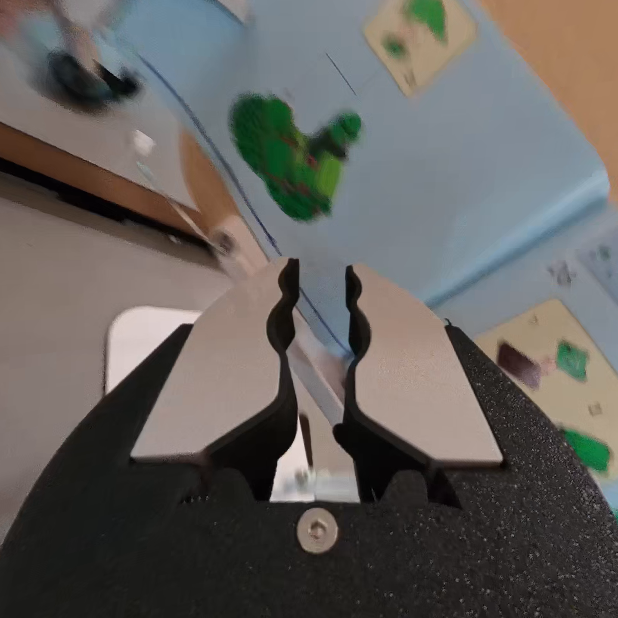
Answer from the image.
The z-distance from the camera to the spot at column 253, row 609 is 44 mm.
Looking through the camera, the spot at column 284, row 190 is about 155 mm away.
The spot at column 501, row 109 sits 120 mm from the camera.
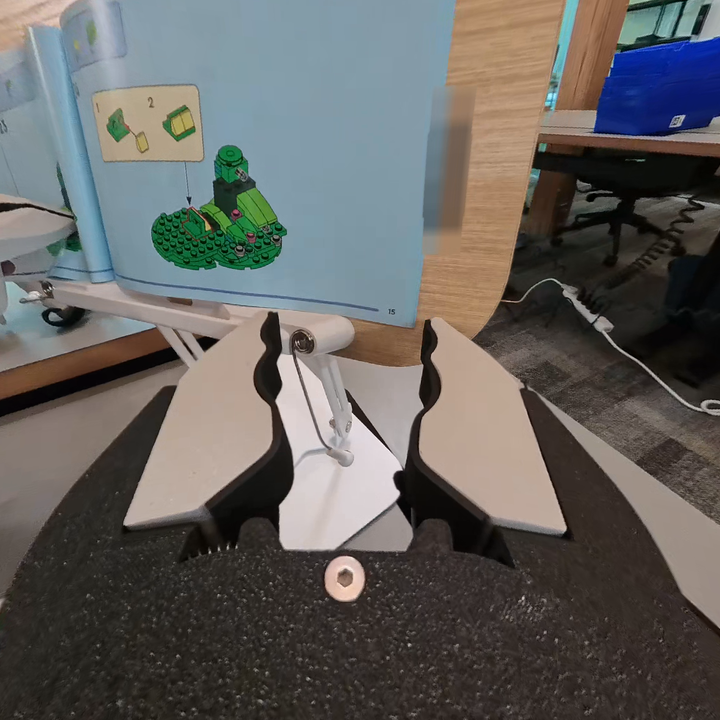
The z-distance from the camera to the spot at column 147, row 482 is 66 mm.
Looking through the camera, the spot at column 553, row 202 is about 2238 mm away.
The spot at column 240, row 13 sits 115 mm from the camera.
